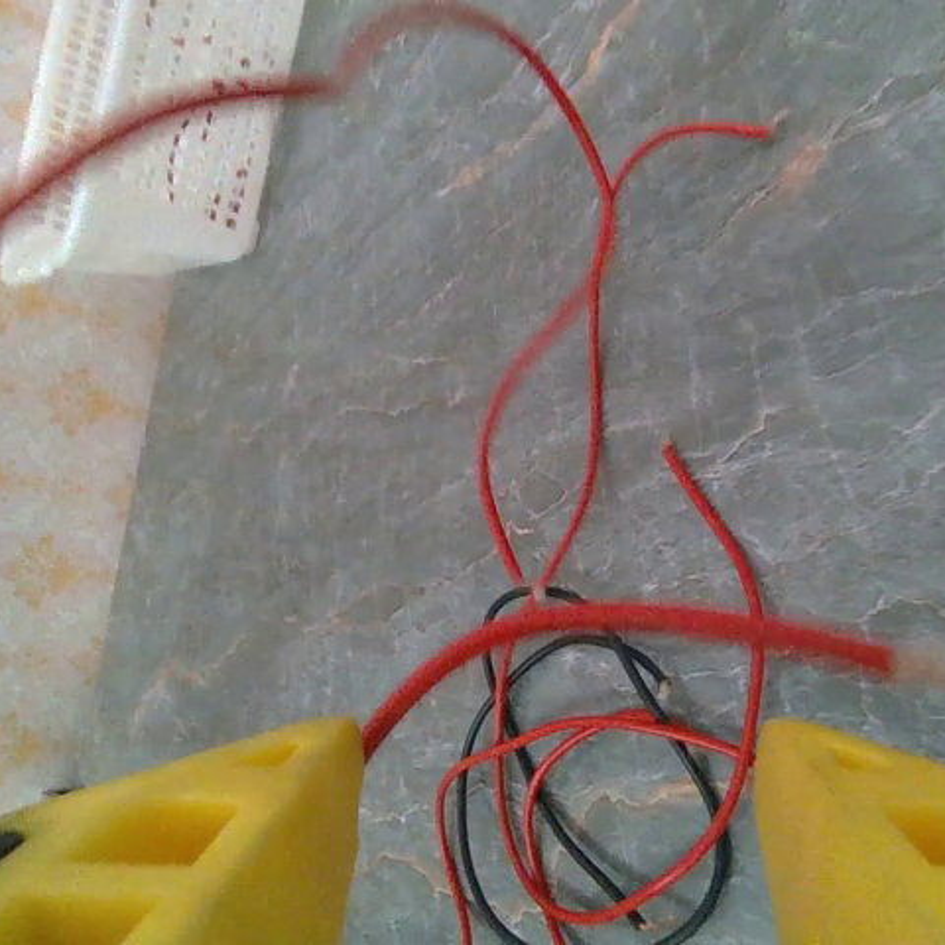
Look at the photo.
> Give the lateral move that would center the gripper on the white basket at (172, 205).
It's 222 mm left.
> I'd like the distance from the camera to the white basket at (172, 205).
The depth is 437 mm.
